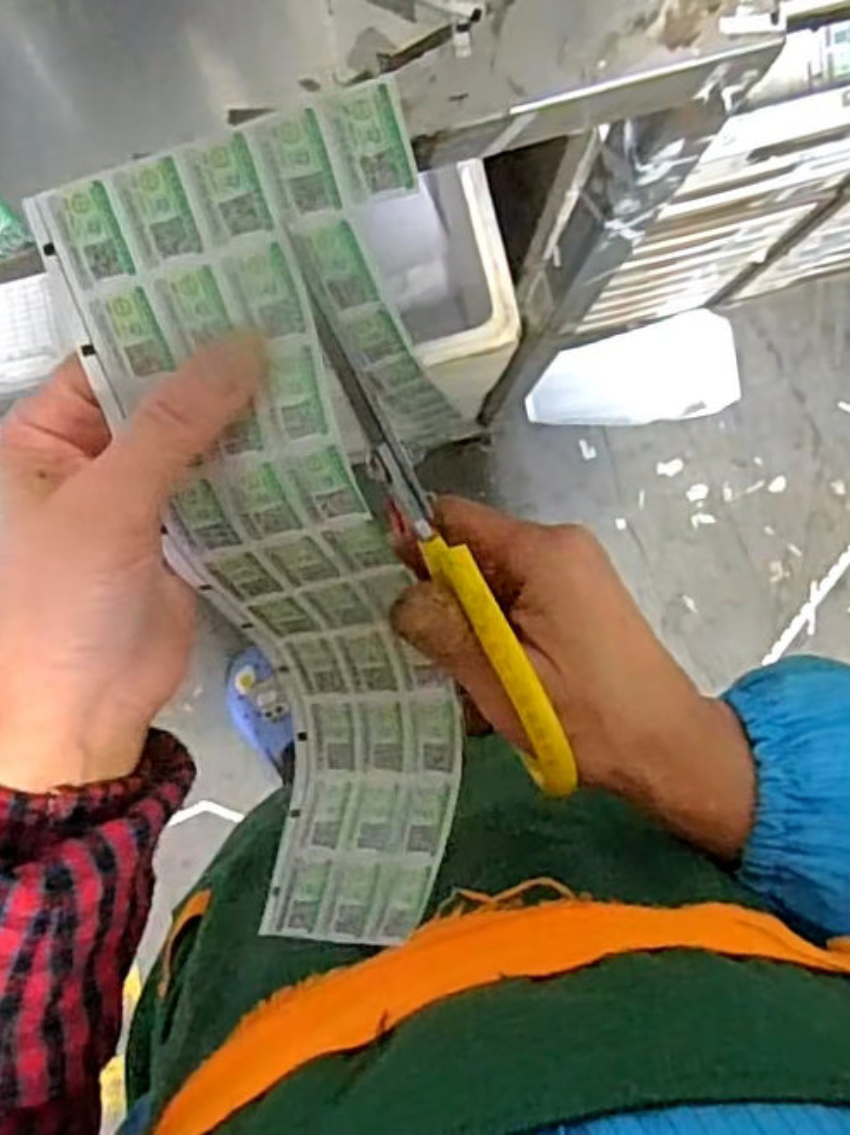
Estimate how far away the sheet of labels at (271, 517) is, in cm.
31.0
